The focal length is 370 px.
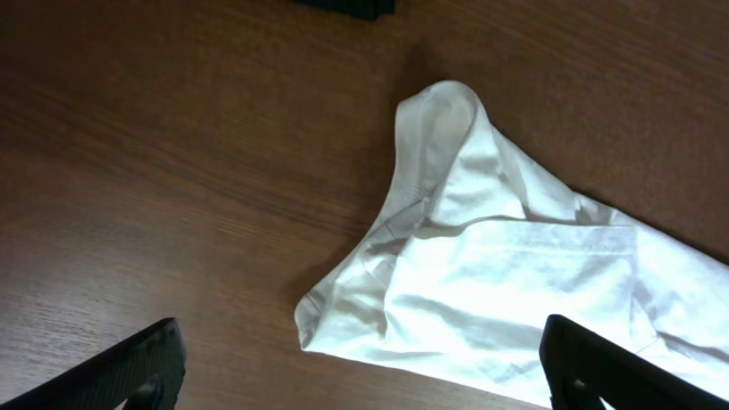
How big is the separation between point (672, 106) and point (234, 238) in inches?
12.97

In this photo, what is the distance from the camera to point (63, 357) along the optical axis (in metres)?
0.260

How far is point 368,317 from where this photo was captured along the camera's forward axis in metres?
0.261

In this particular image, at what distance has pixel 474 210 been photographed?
0.771 feet

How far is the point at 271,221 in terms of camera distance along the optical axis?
0.256 metres

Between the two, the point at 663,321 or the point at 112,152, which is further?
the point at 663,321

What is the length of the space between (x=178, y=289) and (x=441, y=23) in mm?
257

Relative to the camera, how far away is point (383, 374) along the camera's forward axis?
281mm

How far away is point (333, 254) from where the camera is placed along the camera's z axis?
264mm

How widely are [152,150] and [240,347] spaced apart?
0.496ft

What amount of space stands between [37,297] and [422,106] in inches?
11.49

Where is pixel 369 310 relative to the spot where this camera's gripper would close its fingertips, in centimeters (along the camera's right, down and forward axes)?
(0.3, 4.0, 16.7)

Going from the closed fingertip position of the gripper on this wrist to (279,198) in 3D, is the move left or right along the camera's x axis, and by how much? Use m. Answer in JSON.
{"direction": "left", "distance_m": 0.058}

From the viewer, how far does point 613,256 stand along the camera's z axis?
25.7 cm

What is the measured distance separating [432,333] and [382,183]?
0.109 m

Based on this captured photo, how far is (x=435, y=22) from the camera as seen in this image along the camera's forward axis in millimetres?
245

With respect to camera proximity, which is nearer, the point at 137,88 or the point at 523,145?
the point at 137,88

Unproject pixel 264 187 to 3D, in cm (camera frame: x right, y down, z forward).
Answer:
(-6.9, -1.3, 25.3)

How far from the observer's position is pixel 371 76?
247 mm

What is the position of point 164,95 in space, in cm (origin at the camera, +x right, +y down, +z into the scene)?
(-13.1, -7.2, 23.8)

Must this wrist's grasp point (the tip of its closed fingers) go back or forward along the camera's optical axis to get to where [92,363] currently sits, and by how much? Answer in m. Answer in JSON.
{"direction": "back", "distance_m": 0.026}

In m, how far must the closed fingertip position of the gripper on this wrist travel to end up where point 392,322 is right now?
0.162

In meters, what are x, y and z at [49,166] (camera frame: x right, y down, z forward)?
(-0.207, -0.026, 0.240)

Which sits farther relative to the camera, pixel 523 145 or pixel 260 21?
pixel 523 145

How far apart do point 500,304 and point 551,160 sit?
11.0 cm
